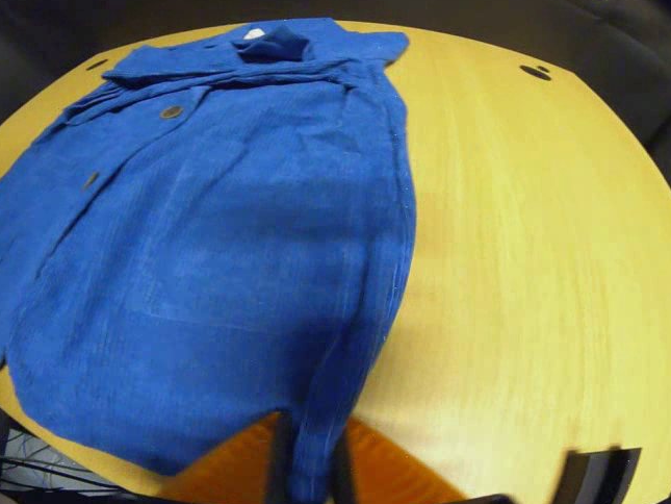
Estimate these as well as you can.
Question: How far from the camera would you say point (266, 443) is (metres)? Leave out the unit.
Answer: 0.103

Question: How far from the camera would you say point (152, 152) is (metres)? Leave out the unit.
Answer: 0.217

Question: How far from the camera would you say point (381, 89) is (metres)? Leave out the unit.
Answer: 0.247

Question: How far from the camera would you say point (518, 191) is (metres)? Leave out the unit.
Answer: 0.220

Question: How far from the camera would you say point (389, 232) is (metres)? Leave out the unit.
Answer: 0.180

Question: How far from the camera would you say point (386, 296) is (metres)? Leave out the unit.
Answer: 0.158

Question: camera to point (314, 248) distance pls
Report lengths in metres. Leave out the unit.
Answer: 0.176

